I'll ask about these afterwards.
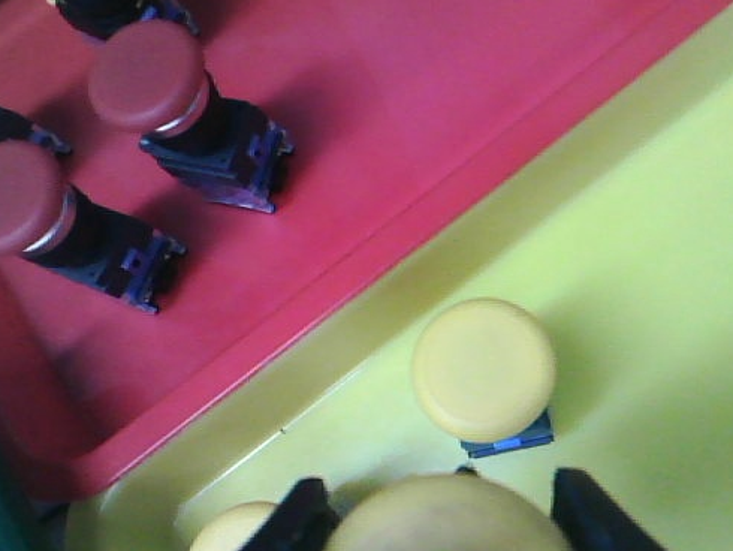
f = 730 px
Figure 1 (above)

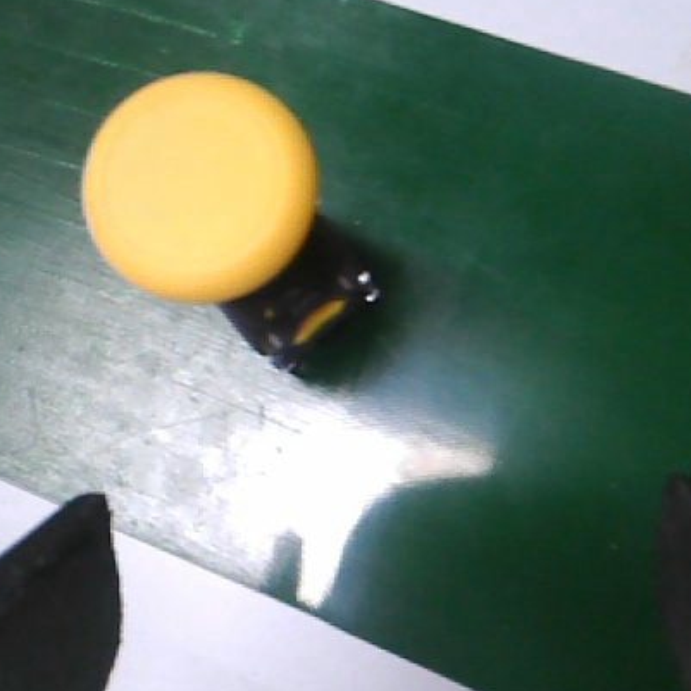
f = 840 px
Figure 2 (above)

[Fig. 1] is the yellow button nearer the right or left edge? right
